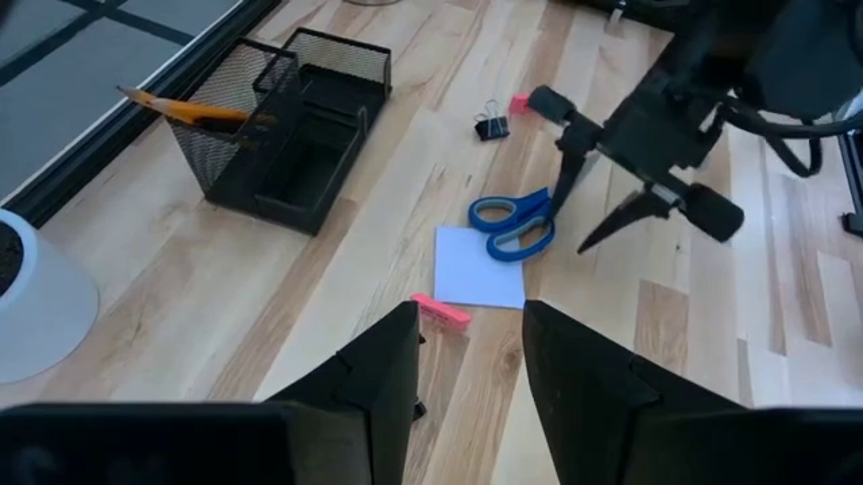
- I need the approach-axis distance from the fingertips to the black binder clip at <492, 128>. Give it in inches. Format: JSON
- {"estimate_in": 15.1}
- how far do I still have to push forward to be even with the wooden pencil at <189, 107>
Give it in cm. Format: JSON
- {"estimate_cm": 22.6}
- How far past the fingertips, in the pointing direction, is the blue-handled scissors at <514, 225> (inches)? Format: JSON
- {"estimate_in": 11.2}
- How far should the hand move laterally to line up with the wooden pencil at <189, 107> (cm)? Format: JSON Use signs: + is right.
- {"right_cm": -18.5}
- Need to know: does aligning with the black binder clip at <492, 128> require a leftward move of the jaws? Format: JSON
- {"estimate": false}
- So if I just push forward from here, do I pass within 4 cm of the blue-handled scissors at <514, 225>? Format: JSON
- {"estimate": false}
